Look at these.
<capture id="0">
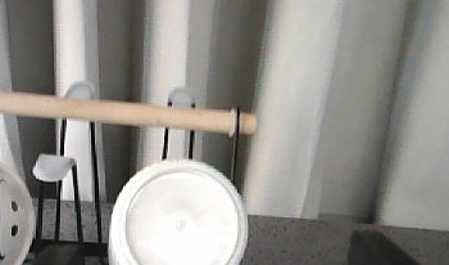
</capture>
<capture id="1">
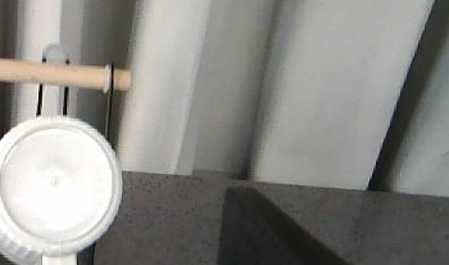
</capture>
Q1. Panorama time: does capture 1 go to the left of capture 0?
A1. no

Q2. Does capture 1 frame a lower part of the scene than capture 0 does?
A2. yes

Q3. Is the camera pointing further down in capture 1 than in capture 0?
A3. yes

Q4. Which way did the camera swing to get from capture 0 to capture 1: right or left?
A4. right

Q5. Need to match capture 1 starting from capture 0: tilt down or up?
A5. down

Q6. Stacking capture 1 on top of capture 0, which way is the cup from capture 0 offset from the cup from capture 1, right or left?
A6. right

